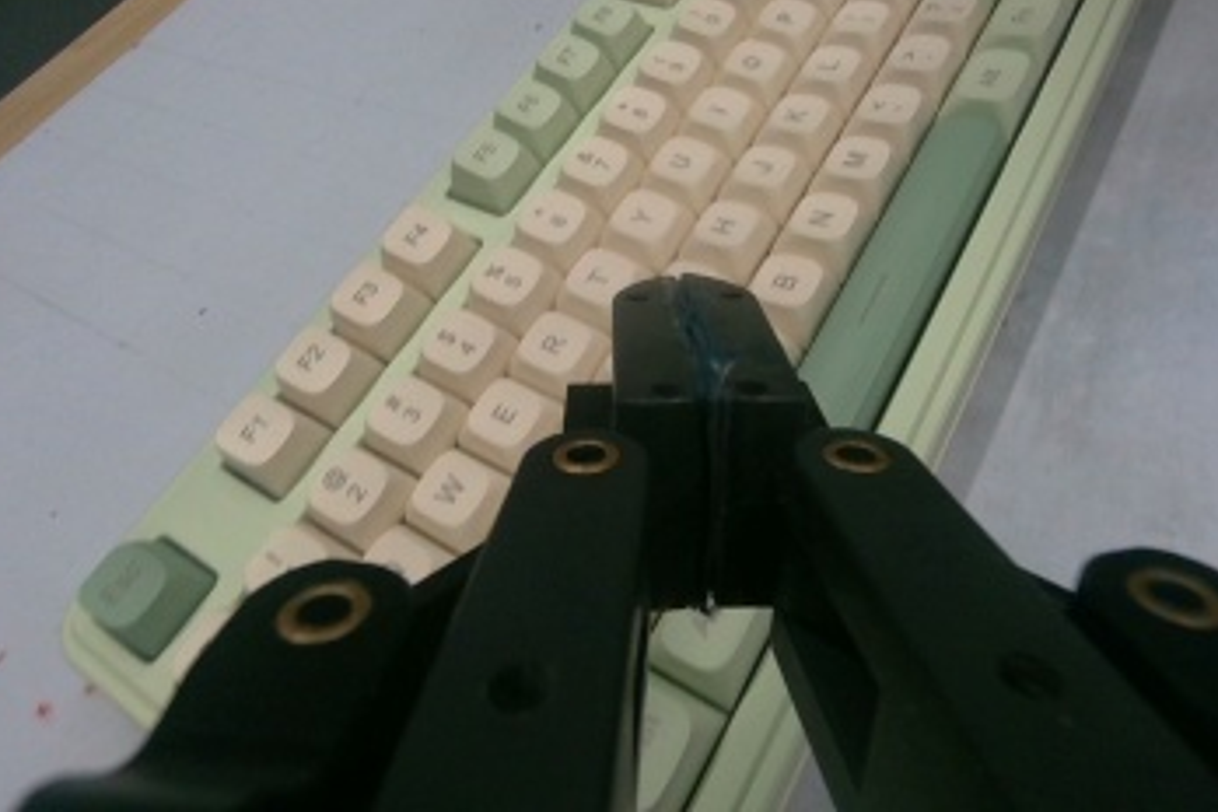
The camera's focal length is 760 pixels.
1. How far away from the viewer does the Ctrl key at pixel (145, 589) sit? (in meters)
0.15 meters
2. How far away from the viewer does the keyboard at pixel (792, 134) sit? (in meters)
0.18 meters
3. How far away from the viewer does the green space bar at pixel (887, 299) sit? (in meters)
0.15 meters
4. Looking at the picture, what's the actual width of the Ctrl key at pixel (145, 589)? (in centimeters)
2 centimeters
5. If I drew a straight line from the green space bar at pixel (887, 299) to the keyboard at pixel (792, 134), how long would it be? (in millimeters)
52 millimeters
